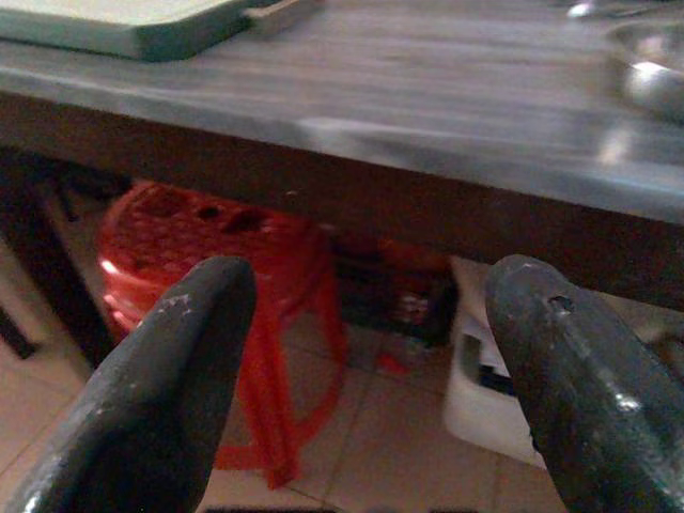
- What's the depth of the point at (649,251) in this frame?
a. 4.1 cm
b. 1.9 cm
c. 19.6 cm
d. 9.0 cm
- c
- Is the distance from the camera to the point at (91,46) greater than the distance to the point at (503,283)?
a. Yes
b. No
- a
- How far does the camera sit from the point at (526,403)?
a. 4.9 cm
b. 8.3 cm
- b
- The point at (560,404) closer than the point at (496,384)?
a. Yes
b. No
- a
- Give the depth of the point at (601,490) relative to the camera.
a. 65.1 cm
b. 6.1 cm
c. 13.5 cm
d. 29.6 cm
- b
